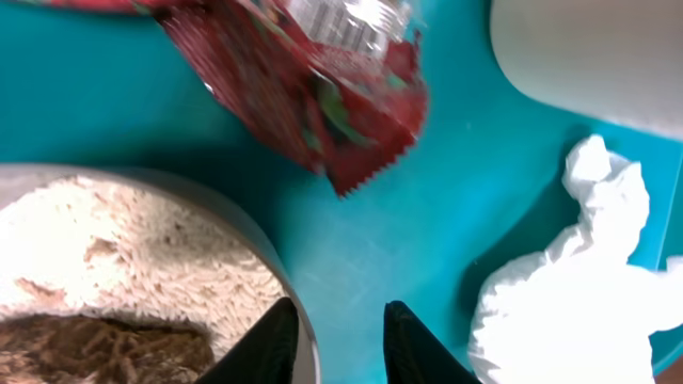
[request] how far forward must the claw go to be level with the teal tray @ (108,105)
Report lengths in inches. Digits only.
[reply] 1.5
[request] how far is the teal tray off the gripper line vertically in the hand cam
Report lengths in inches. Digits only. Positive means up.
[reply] +1.9
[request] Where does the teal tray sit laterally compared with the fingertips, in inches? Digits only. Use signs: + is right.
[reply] -2.9
